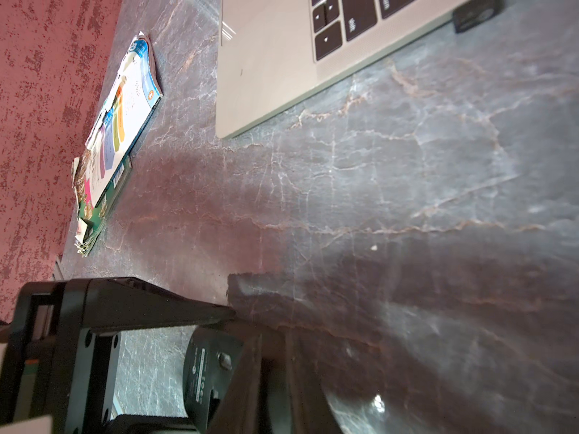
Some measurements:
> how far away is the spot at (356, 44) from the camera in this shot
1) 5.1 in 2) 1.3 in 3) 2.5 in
1
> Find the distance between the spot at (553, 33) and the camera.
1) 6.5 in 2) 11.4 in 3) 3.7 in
3
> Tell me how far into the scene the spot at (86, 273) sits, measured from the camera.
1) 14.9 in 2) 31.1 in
1
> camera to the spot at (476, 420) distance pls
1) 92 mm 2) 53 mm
1
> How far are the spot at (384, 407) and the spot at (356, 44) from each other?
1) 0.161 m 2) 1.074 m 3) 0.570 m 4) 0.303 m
1
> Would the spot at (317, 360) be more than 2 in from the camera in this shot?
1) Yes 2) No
1
